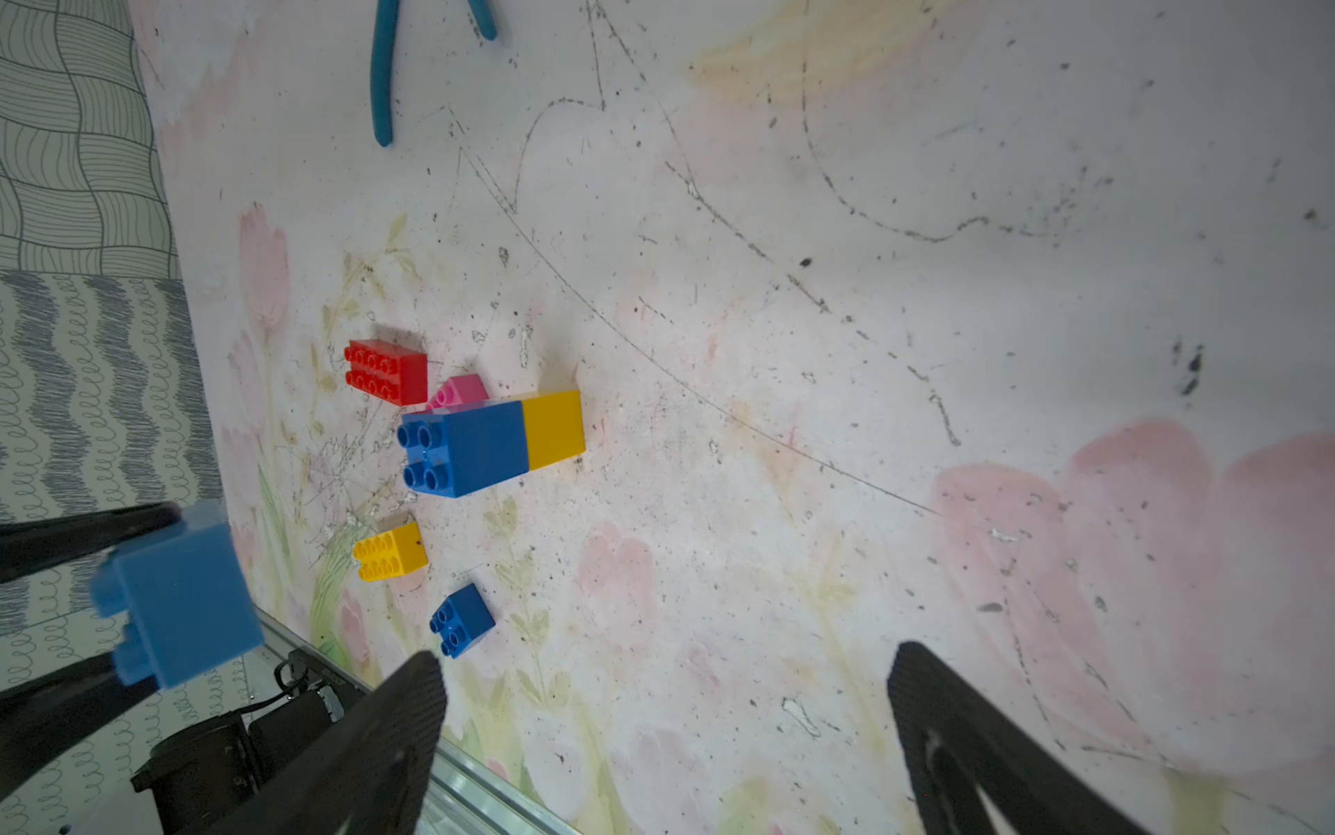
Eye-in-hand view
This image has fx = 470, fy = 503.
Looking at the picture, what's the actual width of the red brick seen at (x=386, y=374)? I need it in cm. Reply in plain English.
The breadth of the red brick seen at (x=386, y=374) is about 3.4 centimetres.

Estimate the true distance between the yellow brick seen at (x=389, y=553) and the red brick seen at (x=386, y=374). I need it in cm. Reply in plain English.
Between the yellow brick seen at (x=389, y=553) and the red brick seen at (x=386, y=374), the distance is 12.9 centimetres.

